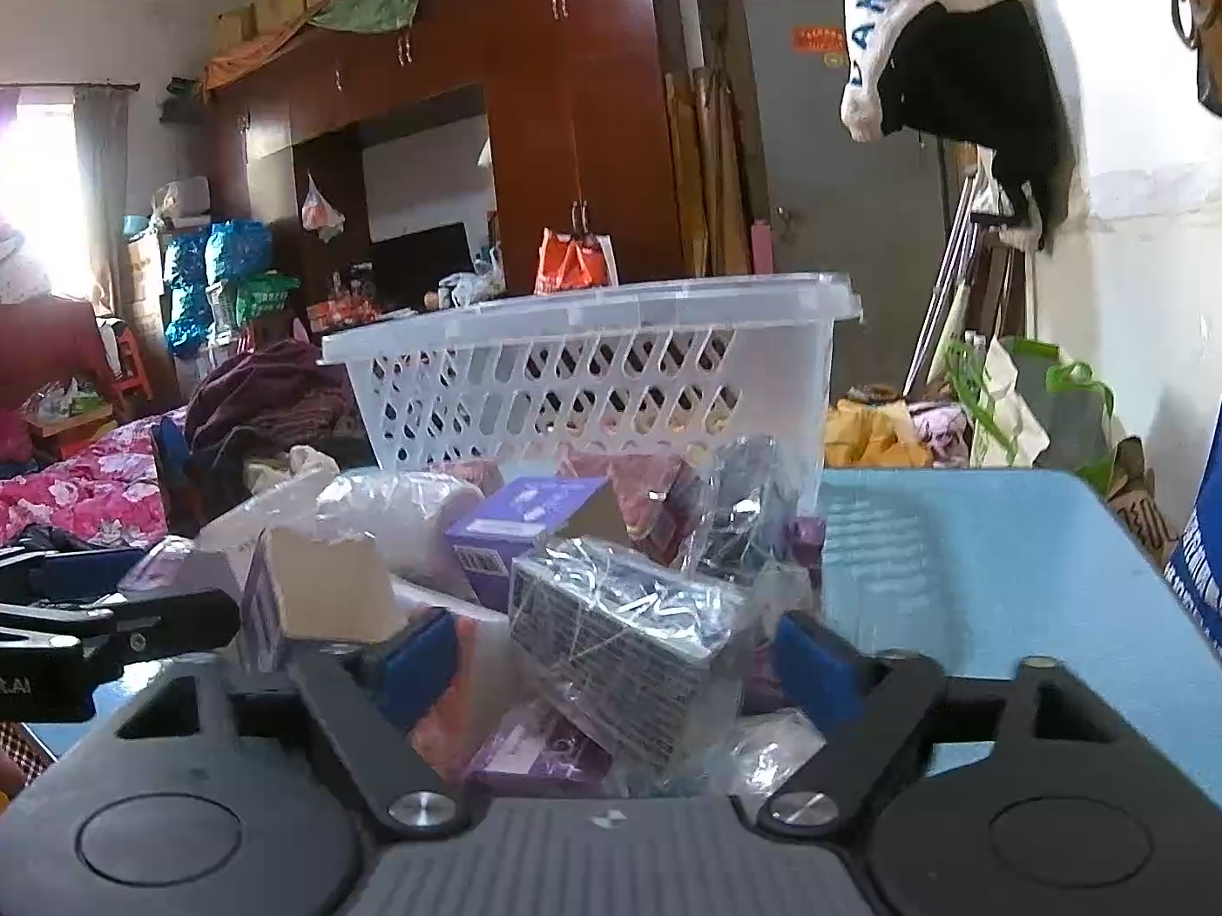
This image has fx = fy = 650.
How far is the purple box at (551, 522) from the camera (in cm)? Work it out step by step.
Physical size ≈ 5.6 cm
Endpoints: (463, 569), (613, 491)
Size in pixels = √((613 - 463)² + (569 - 491)²) = 169 px
Depth = focal length × physical size / size in pixels = 650 × 5.6 / 169 = 21.5 cm
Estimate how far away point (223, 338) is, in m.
2.757
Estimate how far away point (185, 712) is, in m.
0.070
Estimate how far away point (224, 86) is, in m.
2.748
